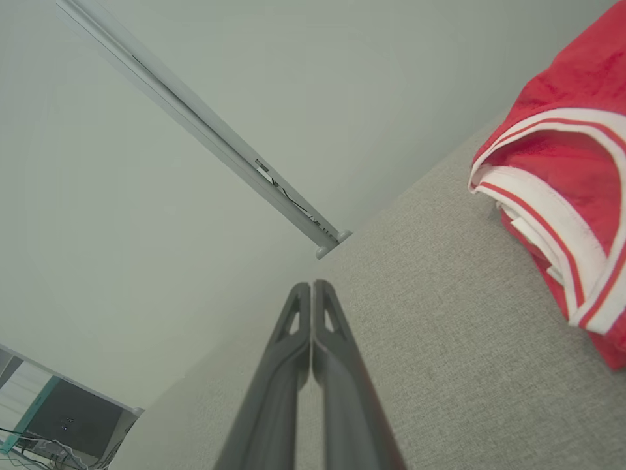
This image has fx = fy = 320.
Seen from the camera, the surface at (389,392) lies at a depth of 0.223 m.
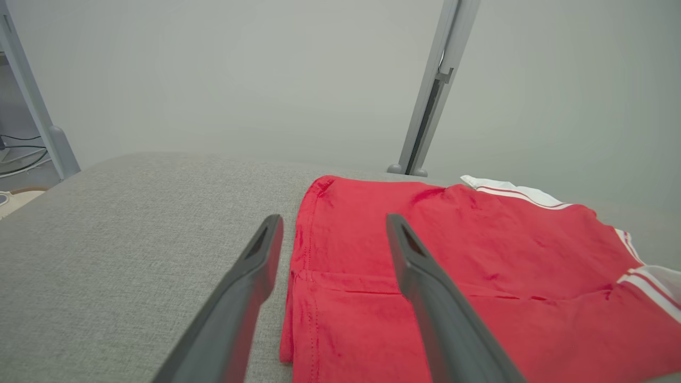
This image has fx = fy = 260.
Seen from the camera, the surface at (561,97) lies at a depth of 0.628 m.
